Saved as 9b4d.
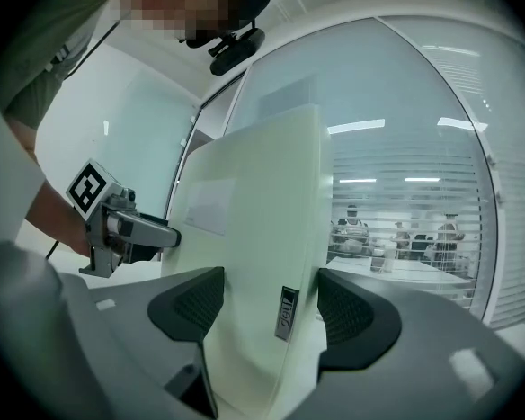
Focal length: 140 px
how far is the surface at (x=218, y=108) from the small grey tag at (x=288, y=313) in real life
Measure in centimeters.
About 198.4 centimeters
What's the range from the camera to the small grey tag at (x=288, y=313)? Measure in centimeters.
About 6.9 centimeters
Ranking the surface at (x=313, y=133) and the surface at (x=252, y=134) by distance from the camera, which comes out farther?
The surface at (x=252, y=134)
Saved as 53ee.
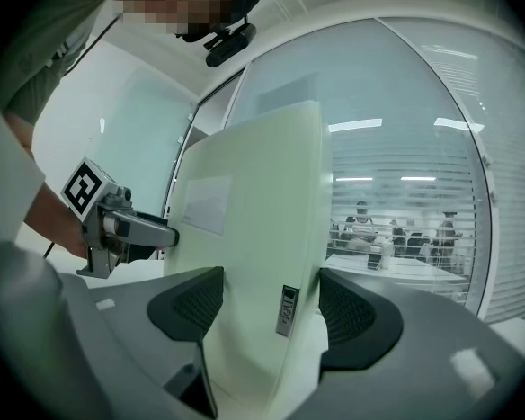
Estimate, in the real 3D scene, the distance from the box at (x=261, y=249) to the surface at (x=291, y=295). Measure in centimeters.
About 3.3 centimeters
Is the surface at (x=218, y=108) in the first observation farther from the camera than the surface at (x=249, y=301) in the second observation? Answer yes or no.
Yes
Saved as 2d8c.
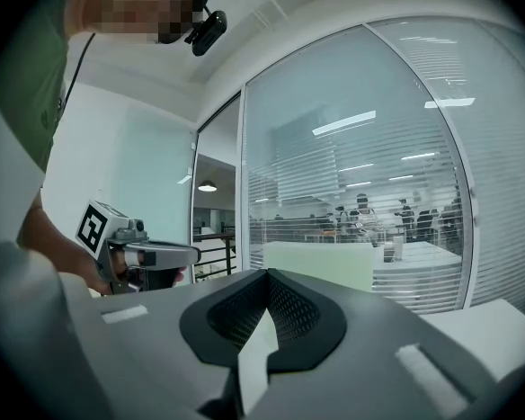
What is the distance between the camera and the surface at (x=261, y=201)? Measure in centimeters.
About 74.9 centimeters
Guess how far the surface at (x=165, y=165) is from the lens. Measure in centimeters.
About 124.0 centimeters
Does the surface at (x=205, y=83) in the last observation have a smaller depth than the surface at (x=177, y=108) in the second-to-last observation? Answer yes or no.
No
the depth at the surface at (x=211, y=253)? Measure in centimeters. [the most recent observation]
About 188.9 centimeters
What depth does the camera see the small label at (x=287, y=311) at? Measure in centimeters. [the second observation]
About 7.0 centimeters
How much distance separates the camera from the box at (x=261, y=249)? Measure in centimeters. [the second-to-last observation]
About 8.5 centimeters
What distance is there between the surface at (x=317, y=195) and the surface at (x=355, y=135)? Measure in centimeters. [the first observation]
About 39.1 centimeters
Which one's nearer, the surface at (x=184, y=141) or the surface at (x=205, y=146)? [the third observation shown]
The surface at (x=184, y=141)
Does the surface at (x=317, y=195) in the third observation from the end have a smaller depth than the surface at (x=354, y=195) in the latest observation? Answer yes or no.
Yes
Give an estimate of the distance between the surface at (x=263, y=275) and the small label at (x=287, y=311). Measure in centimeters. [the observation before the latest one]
About 2.6 centimeters
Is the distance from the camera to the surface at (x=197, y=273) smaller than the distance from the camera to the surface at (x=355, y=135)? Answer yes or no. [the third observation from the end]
Yes
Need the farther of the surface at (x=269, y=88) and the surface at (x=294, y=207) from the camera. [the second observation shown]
The surface at (x=269, y=88)
